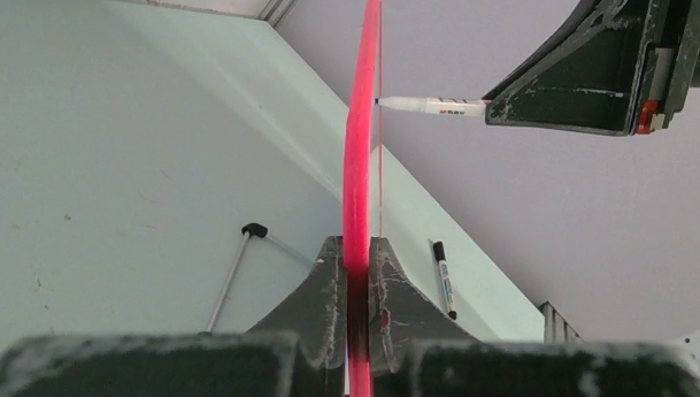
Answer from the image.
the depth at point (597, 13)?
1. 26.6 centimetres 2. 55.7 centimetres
1

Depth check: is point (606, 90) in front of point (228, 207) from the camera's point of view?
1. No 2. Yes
2

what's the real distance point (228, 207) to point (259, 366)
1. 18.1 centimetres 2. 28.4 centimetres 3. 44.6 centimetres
3

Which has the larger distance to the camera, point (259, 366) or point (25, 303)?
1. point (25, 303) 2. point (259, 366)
1

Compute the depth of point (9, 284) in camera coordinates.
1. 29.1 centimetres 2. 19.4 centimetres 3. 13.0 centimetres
1

